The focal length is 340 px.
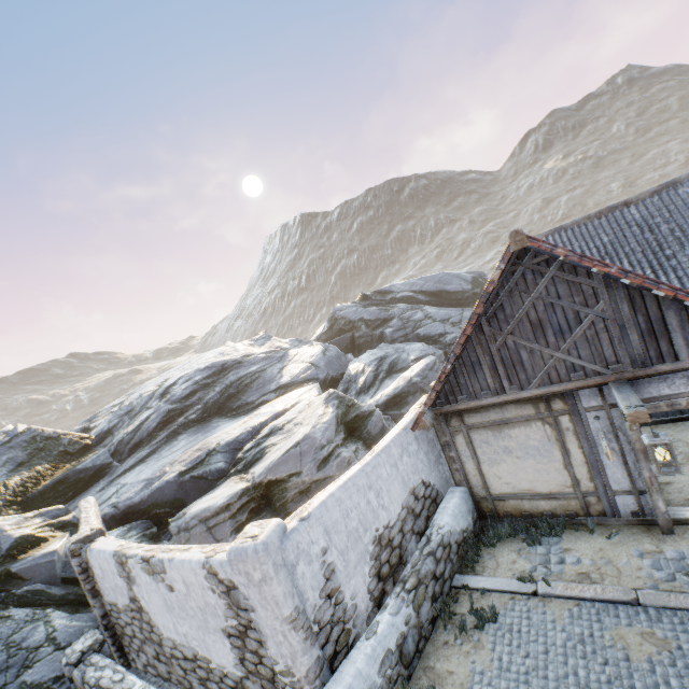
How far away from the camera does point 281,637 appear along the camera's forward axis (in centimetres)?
482

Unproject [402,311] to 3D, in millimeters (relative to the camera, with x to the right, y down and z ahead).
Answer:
(4313, -2459, 25797)

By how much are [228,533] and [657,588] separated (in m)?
8.86

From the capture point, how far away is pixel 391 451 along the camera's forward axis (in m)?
7.28

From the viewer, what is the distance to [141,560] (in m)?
6.46

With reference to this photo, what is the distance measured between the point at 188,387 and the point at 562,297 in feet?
60.2

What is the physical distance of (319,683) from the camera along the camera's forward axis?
485cm

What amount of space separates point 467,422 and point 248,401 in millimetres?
13139

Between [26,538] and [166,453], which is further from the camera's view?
[166,453]

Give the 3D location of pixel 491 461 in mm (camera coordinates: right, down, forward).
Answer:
(3308, 2629, 7754)

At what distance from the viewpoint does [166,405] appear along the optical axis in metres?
18.0

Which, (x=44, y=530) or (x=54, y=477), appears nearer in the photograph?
(x=44, y=530)

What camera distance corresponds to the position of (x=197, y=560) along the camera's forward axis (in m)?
5.47

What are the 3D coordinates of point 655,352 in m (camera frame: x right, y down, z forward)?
(5.15, 0.13, 5.71)

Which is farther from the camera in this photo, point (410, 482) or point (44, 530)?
point (44, 530)

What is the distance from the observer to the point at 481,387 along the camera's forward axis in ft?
23.6

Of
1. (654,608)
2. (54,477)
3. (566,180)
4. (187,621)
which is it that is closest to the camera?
(654,608)

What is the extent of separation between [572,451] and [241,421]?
12.8 metres

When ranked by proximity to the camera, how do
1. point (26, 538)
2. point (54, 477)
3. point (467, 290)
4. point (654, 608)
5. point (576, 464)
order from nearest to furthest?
point (654, 608), point (576, 464), point (26, 538), point (54, 477), point (467, 290)

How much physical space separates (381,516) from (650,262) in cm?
1026

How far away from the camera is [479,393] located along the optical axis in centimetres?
725

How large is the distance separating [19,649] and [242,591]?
7.44 m

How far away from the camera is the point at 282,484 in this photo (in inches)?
384
